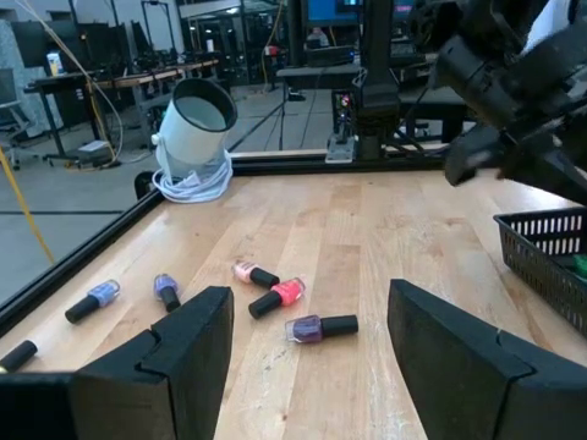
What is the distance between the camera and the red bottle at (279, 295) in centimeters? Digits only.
39.2
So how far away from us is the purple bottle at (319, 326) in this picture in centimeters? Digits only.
34.4
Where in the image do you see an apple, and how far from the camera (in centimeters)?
No apple in view
